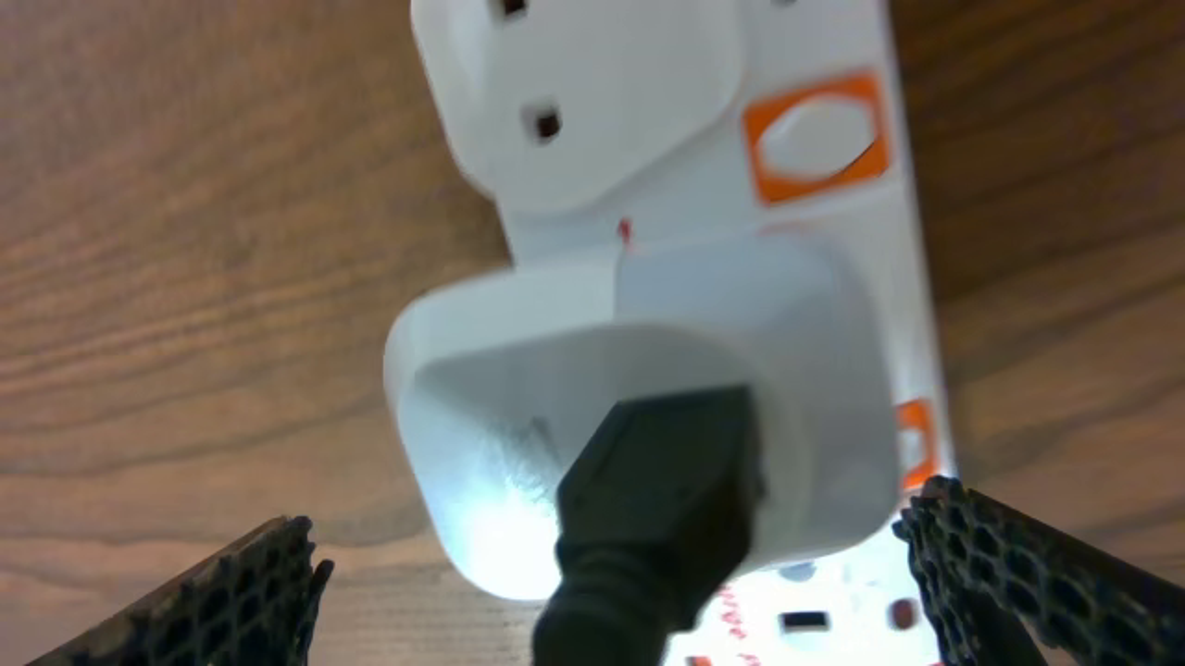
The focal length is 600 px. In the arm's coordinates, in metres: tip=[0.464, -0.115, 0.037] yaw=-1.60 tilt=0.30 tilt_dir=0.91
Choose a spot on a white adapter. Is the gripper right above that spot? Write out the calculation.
White adapter: at (611, 352)
Going straight down, the gripper lands at: (585, 550)
Gap right in the picture ≈ 0.007 m
Gap up in the picture ≈ 0.037 m
Picture right, in the arm's axes = (cos(yaw), sin(yaw)) = (cos(-1.60), sin(-1.60)) = (-0.029, -1.000)
Picture up, in the arm's axes = (-sin(yaw), cos(yaw)) = (1.000, -0.029)
Move = gap right × picture right + gap up × picture up = 0.007 × (-0.029, -1.000) + 0.037 × (1.000, -0.029) = (0.037, -0.008) m
Target = tip + move = (0.464, -0.115) + (0.037, -0.008) = (0.501, -0.123) m
Distance to move = √(0.037² + (-0.008)²) = 0.038 m
Lined up (within 0.02 m)? 0.038 ≥ 0.02, so no
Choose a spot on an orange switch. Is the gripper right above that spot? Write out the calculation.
Orange switch: at (813, 137)
Going straight down, the gripper lands at: (585, 550)
Gap right in the picture ≈ 0.030 m
Gap up in the picture ≈ 0.063 m
Picture right, in the arm's axes = (cos(yaw), sin(yaw)) = (cos(-1.60), sin(-1.60)) = (-0.029, -1.000)
Picture up, in the arm's axes = (-sin(yaw), cos(yaw)) = (1.000, -0.029)
Move = gap right × picture right + gap up × picture up = 0.030 × (-0.029, -1.000) + 0.063 × (1.000, -0.029) = (0.062, -0.032) m
Target = tip + move = (0.464, -0.115) + (0.062, -0.032) = (0.526, -0.147) m
Distance to move = √(0.062² + (-0.032)²) = 0.070 m
Lined up (within 0.02 m)? 0.070 ≥ 0.02, so no
